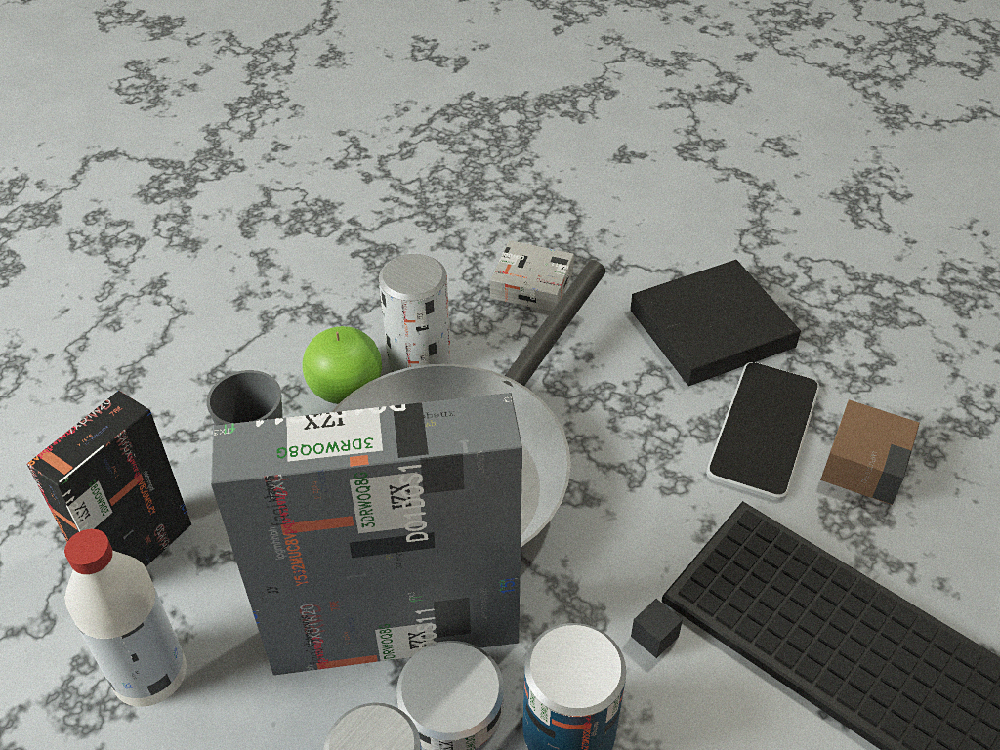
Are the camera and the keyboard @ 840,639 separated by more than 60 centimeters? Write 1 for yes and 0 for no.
1

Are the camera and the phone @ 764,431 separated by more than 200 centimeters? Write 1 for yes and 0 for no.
0

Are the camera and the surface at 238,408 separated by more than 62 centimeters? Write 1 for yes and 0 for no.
1

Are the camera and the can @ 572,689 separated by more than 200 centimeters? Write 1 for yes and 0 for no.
0

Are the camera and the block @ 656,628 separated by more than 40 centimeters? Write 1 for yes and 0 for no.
1

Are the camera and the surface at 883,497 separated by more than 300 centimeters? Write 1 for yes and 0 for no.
0

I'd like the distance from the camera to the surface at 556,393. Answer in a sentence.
In this image, the depth of the surface at 556,393 is roughly 113.3 centimeters.

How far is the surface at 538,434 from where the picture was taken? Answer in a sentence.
The camera is separated from the surface at 538,434 by 106.7 centimeters.

